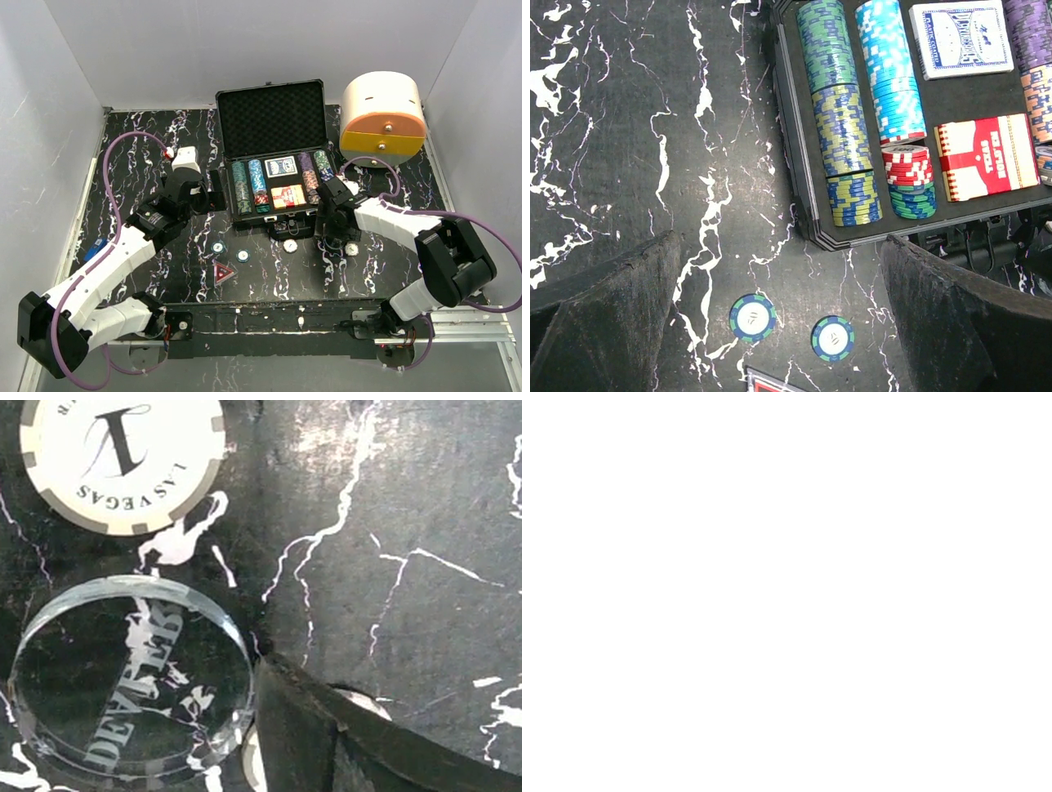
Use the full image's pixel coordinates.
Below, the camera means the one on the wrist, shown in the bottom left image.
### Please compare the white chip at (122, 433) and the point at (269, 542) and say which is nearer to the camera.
the white chip at (122, 433)

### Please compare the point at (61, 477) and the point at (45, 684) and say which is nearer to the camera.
the point at (61, 477)

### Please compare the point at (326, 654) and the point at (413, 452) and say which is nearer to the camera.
the point at (413, 452)

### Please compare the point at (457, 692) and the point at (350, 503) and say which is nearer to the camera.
the point at (350, 503)

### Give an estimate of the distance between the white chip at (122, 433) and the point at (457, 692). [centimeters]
10.5 cm

